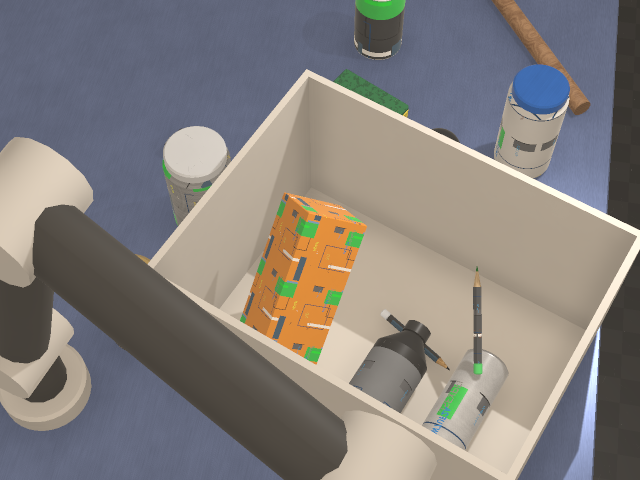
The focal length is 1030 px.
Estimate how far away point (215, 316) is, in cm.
97.8
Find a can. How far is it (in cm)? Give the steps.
Location: (466, 399)
Edges: (447, 383), (488, 407)
Apparent size = sqrt((488 - 447)**2 + (407 - 383)**2) = 48 px
Physical size ~ 5.1 cm
Depth = focal length * physical size / apparent size = 1030 * 5.1 / 48 = 109.4 cm
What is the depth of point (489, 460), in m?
1.13
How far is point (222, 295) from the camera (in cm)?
121.2
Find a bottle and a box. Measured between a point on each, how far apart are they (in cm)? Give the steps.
Bottle: pixel (394, 366), depth ~ 111.5 cm
Box: pixel (303, 273), depth ~ 107.1 cm
Gap across the image ~ 14.1 cm
Depth gap = 111.5 - 107.1 = 4.4 cm
Straight-line distance = sqrt(gap across the image**2 + depth gap**2) = sqrt(14.1**2 + 4.4**2) = 14.8 cm
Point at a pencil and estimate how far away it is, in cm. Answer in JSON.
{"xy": [400, 328], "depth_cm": 120.0}
